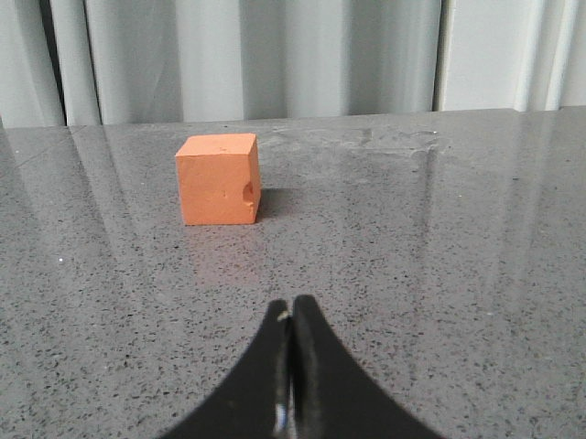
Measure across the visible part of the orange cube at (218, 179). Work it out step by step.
Physical span ~ 8.0 cm
Opposite edges: (216, 134), (221, 223)
Apparent span = sqrt((221 - 216)**2 + (223 - 134)**2) = 89 px
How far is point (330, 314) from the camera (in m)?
0.26
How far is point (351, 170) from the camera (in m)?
0.49
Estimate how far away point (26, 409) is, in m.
0.21
